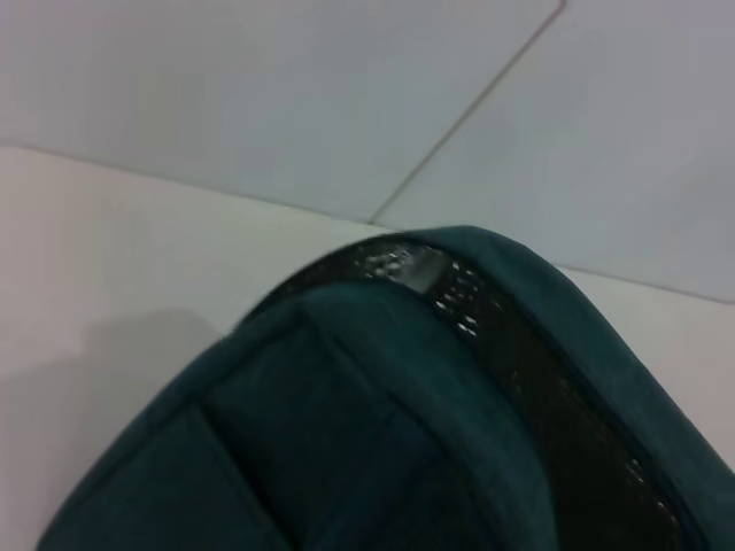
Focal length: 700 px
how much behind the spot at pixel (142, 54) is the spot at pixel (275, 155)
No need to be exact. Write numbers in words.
Eight centimetres.

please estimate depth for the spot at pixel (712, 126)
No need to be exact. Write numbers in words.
Fifty-one centimetres.

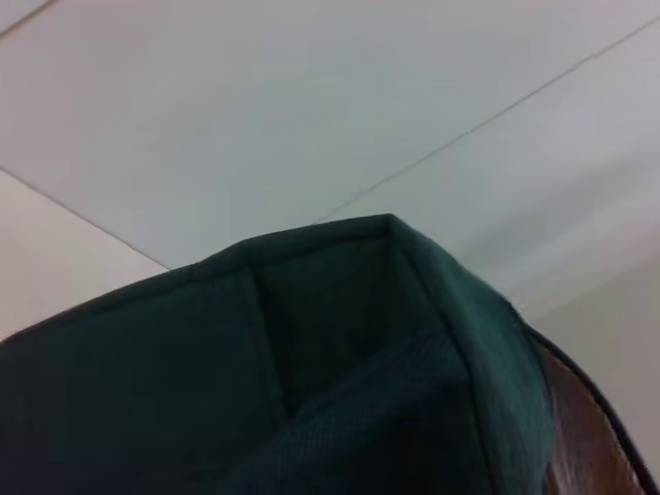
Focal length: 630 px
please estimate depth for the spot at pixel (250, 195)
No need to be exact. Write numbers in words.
Fifty-nine centimetres.

